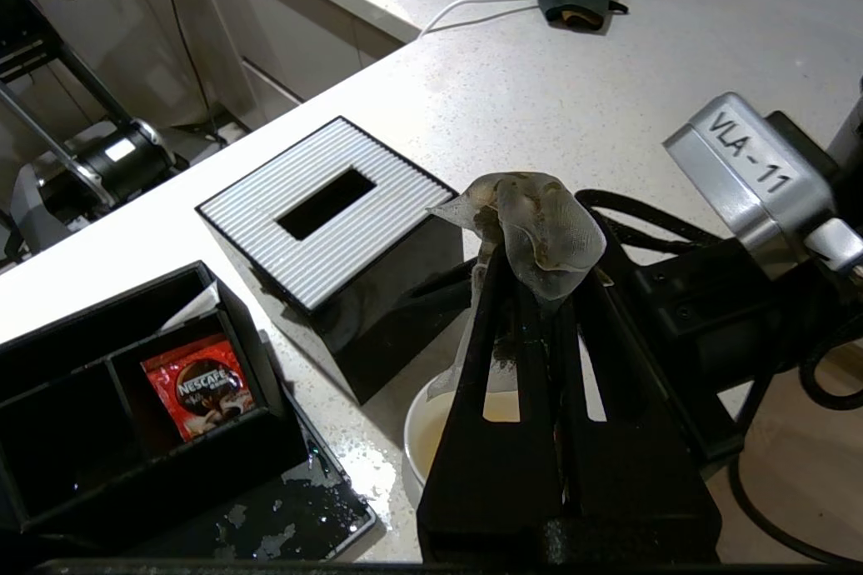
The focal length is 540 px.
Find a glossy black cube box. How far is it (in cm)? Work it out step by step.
Pixel: (86, 465)
Endpoints: (88, 308), (178, 520)
Size in the image = √((178 - 88)² + (520 - 308)²) = 230 px
Real size ≈ 16.6 cm
Depth = focal length · real size / size in the image = 540 · 16.6 / 230 = 39.0 cm
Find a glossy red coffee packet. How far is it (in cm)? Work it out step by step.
Pixel: (197, 377)
Endpoints: (162, 402), (239, 365)
Size in the image = √((239 - 162)² + (402 - 365)²) = 85 px
Real size ≈ 6.1 cm
Depth = focal length · real size / size in the image = 540 · 6.1 / 85 = 38.8 cm
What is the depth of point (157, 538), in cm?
38.5
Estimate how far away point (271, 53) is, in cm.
117.0
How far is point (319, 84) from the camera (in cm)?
111.3
